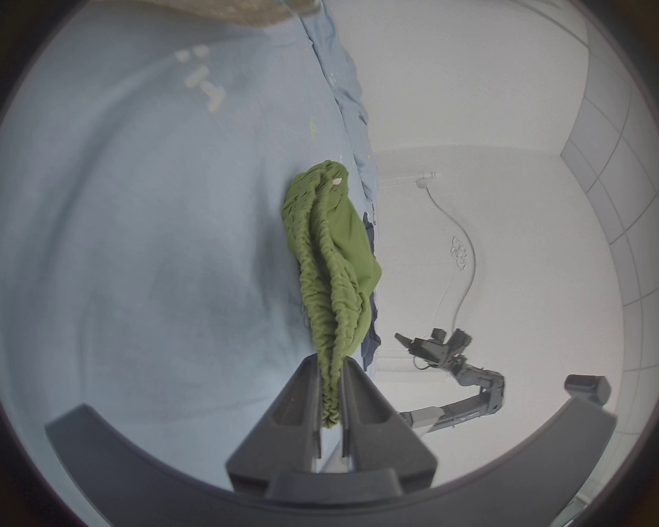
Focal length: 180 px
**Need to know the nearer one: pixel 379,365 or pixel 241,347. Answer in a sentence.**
Comparing pixel 379,365 and pixel 241,347, the smaller distance from the camera belongs to pixel 241,347.

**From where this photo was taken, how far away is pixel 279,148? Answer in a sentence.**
The distance from the camera to pixel 279,148 is 6.4 inches.

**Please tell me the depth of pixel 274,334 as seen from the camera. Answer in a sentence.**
Pixel 274,334 is at a depth of 5.8 inches.

